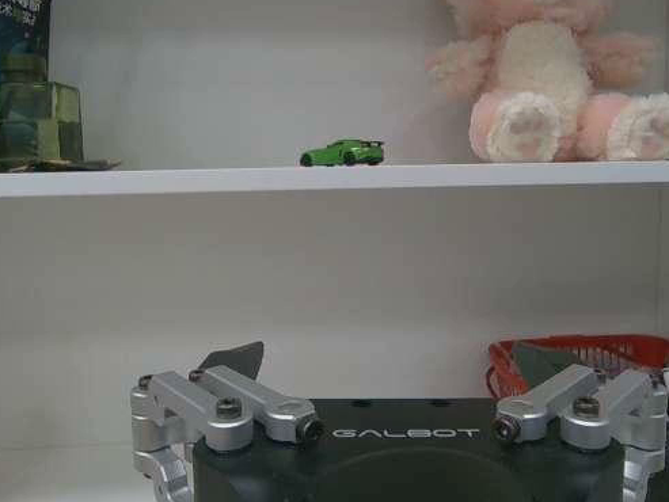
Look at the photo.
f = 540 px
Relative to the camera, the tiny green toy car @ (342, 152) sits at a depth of 0.468 m.
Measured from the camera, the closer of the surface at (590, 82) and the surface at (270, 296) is the surface at (590, 82).
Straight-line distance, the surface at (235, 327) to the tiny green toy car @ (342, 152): 0.322 m.
